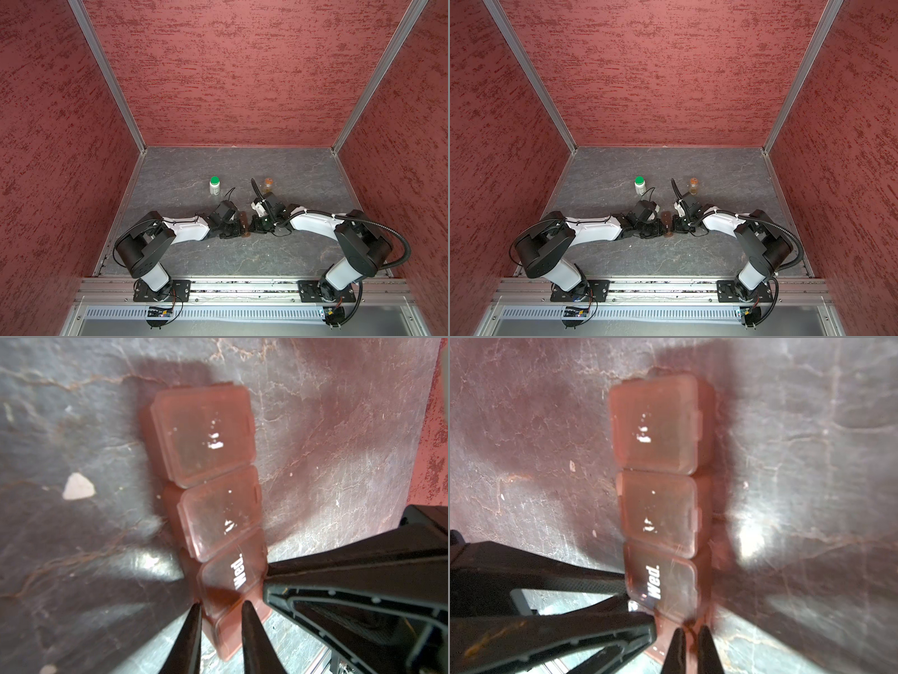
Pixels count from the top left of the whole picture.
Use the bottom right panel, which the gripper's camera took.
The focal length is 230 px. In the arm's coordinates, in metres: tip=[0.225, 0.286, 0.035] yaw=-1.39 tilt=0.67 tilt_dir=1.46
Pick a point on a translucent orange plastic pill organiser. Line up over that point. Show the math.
Translucent orange plastic pill organiser: pixel (659, 509)
Where the gripper would land: (715, 609)
Error right in the image ≈ -0.011 m
Error up in the image ≈ 0.051 m
Image right, in the arm's axes = (cos(yaw), sin(yaw)) = (cos(-1.39), sin(-1.39)) = (0.180, -0.984)
Image up, in the arm's axes = (-sin(yaw), cos(yaw)) = (0.984, 0.180)
Move = error right × image right + error up × image up = -0.011 × (0.180, -0.984) + 0.051 × (0.984, 0.180) = (0.048, 0.020) m
Goal = tip + move = (0.225, 0.286) + (0.048, 0.020) = (0.273, 0.306) m
Length of the move = √(0.048² + 0.020²) = 0.052 m
Lined up before the move (within 0.02 m)? 0.052 ≥ 0.02, so no
